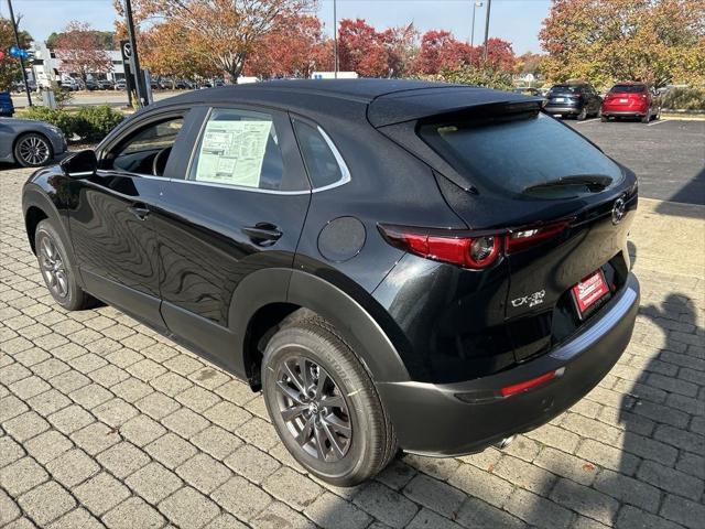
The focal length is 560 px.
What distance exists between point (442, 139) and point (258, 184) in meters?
0.89

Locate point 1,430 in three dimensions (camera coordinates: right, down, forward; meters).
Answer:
(-1.87, 0.88, 3.00)

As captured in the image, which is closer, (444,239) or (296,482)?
(444,239)

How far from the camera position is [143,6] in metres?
22.4

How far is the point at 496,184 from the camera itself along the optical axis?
7.23 feet

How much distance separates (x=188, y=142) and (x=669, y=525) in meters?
2.90

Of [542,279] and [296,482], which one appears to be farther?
[296,482]

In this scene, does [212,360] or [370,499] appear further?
[212,360]

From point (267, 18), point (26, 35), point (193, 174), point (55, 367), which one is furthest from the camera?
point (26, 35)

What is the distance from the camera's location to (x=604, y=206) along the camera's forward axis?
7.98ft

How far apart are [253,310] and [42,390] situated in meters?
1.67

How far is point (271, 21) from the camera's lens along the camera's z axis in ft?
77.4

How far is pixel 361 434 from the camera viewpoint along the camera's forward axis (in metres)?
2.34

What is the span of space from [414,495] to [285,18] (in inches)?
954

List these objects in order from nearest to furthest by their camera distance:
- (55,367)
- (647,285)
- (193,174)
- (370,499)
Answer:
(370,499) < (193,174) < (55,367) < (647,285)

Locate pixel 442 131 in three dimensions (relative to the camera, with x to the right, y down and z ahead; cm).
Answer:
(37, -55, 234)

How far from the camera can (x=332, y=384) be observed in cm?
247

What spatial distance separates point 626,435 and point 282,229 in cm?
208

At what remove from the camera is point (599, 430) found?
118 inches

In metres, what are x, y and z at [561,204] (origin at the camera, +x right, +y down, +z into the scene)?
(0.83, -0.24, 2.26)

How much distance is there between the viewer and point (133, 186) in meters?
3.31

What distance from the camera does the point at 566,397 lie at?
7.69 feet

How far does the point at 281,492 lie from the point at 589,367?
147 cm
